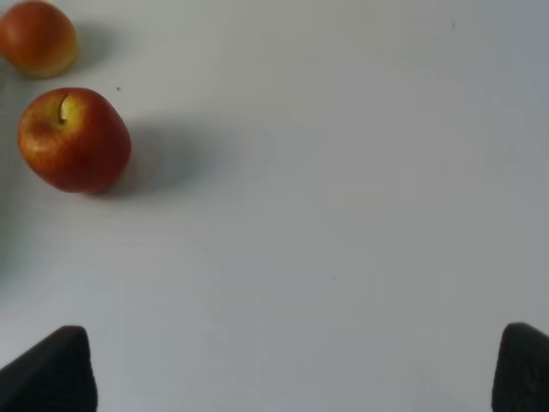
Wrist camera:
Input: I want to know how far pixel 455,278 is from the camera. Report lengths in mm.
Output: 385 millimetres or so.
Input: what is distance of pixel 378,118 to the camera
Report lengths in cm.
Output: Maybe 45.0 centimetres.
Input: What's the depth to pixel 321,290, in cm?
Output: The depth is 38.6 centimetres.
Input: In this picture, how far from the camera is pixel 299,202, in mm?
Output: The depth is 419 millimetres.
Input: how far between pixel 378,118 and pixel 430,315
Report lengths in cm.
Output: approx 17.4 centimetres
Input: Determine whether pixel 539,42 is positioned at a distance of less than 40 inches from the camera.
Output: yes
